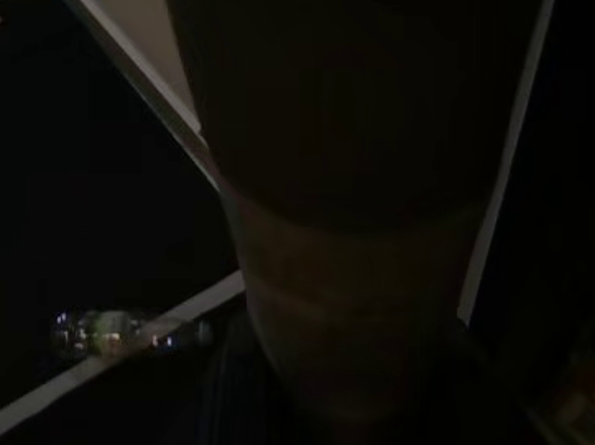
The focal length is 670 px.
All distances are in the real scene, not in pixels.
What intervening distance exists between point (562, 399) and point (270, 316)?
73.0 centimetres

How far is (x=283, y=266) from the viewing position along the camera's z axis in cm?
6.1

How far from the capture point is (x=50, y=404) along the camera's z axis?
28.43 inches

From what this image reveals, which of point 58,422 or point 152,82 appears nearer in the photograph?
point 58,422

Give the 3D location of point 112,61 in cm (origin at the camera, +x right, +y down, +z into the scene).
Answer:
(-29.5, -25.6, 107.0)

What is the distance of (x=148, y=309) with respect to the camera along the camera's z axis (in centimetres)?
80.0

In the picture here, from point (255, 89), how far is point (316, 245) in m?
0.01

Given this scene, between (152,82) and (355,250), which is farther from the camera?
(152,82)

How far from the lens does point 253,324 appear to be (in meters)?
0.07

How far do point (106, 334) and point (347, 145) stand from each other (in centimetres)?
72.9

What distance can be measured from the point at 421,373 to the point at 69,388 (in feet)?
2.40

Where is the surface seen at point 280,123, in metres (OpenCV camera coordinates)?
(-0.002, -0.009, 0.062)

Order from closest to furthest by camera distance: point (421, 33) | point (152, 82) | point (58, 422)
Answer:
1. point (421, 33)
2. point (58, 422)
3. point (152, 82)

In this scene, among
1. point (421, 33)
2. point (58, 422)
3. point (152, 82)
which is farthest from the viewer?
point (152, 82)

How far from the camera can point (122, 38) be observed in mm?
1045

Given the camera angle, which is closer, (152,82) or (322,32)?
(322,32)

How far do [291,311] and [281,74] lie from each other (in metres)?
0.02

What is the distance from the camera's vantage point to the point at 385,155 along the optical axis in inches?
2.40

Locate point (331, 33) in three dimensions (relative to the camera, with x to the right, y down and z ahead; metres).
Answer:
(0.003, -0.016, 0.055)

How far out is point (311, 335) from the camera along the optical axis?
64mm

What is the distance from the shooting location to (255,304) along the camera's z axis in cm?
6.9

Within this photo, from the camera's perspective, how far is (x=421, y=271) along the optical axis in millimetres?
61
